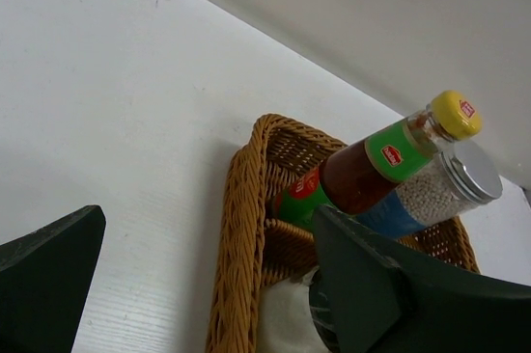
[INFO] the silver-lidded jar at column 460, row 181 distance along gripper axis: 9.5 centimeters
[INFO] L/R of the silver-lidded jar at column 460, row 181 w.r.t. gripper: right
